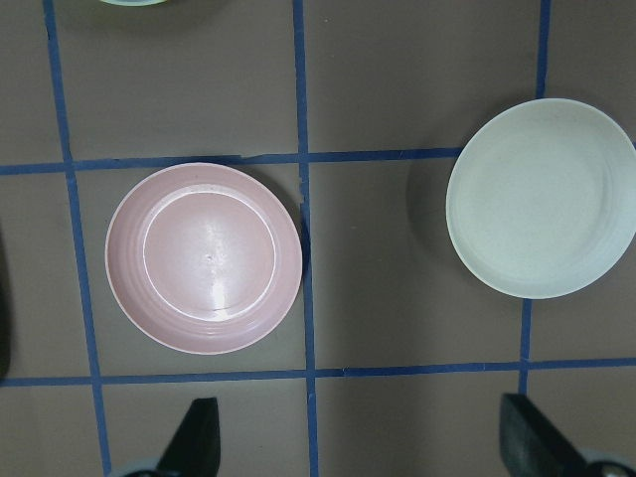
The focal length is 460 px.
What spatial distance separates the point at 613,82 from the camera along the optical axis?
0.469 metres

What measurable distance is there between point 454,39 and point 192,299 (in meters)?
0.385

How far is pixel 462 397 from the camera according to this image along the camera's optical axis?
1.742 ft

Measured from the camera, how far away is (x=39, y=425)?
0.533 m

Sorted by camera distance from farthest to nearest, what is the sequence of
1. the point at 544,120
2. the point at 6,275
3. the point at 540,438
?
the point at 6,275, the point at 544,120, the point at 540,438

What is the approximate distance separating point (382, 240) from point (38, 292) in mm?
380

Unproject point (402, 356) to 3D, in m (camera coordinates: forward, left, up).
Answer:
(0.521, -0.093, -0.131)

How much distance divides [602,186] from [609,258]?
7.6cm

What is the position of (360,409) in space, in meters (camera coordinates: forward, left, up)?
(0.533, -0.046, -0.196)

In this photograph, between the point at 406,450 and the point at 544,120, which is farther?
the point at 406,450

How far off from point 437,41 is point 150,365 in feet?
1.522

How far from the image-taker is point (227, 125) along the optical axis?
0.474 meters

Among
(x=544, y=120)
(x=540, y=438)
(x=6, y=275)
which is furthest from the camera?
(x=6, y=275)

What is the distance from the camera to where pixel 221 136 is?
0.476 metres

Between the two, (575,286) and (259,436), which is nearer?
(575,286)

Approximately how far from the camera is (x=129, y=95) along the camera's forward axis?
0.467 metres

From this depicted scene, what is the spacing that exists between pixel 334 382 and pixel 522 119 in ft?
1.126

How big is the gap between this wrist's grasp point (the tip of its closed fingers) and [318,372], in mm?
376

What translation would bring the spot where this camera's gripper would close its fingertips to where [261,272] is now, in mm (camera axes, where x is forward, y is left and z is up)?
(340, 76, 22)

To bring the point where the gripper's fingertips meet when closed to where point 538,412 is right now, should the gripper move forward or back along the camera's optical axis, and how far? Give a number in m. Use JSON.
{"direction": "back", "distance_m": 0.028}

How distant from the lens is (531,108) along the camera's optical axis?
44.8cm

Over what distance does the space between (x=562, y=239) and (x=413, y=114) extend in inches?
8.20

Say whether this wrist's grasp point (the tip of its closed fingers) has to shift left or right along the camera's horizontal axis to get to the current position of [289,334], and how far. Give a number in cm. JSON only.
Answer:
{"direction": "left", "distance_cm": 4.7}

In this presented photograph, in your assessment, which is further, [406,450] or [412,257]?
[406,450]

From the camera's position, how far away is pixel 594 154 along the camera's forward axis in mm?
471

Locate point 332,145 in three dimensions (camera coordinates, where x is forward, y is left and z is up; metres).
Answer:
(0.478, -0.012, 0.098)

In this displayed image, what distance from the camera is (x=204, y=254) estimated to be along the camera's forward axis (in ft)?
1.628
